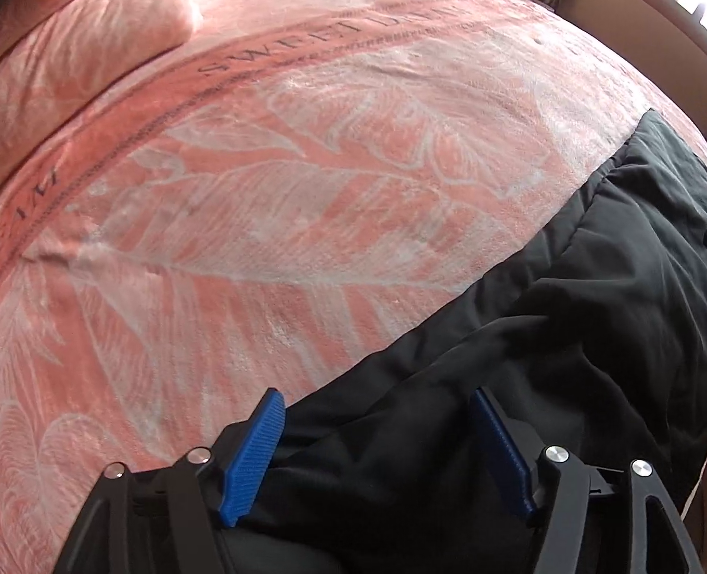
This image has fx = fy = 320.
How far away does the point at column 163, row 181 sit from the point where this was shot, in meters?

Approximately 0.183 meters.

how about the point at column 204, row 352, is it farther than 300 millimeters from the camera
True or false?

false

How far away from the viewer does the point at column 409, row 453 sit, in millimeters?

That's 104 millimeters.

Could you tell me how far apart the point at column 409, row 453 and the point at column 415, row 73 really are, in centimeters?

Looks like 29.6 centimeters.

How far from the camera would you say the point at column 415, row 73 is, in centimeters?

That's 24.2 centimeters.

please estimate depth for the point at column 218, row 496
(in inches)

Its depth is about 2.4 inches.

